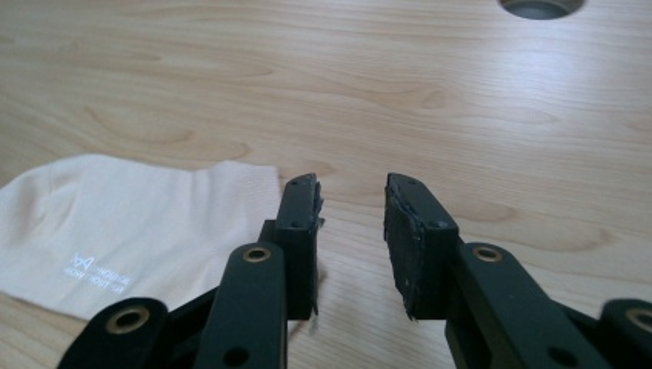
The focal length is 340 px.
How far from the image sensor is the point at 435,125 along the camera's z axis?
0.17 metres

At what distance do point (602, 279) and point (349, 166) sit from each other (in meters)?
0.11

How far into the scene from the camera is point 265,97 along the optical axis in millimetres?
206

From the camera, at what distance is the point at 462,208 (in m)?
0.14

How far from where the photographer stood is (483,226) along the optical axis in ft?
0.46

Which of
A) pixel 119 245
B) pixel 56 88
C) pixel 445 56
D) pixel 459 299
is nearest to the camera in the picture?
pixel 459 299

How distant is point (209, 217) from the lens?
6.52 inches

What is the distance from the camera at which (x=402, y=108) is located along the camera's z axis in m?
0.18

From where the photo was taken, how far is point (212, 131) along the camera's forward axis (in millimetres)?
198

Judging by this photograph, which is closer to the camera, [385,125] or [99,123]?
[385,125]

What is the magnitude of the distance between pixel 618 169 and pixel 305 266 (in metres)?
0.15

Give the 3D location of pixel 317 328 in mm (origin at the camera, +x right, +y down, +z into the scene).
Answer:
(-3, 56, 129)

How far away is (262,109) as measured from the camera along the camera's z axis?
0.20 metres

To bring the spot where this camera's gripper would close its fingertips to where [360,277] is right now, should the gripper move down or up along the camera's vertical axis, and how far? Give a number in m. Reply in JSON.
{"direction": "down", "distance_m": 0.032}

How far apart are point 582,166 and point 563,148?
0.01 m

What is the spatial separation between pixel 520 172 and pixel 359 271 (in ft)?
0.28

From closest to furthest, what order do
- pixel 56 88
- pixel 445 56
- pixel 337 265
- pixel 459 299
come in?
pixel 459 299 < pixel 337 265 < pixel 445 56 < pixel 56 88

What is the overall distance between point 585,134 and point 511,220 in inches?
2.37

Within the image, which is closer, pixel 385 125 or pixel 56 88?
pixel 385 125

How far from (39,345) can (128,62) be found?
20.0 cm

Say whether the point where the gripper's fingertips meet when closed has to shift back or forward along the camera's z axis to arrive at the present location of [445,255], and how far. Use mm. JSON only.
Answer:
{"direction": "back", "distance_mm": 41}

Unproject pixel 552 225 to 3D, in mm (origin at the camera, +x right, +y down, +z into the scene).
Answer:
(92, 17, 135)

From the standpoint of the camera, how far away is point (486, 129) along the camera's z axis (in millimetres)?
165

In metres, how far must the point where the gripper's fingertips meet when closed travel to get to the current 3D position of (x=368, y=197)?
0.04

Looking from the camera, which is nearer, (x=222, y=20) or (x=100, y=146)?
(x=100, y=146)

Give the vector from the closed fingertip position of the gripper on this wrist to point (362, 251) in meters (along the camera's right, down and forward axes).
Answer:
(0.007, 0.022, 0.030)

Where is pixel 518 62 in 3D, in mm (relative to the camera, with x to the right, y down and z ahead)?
(108, -68, 186)
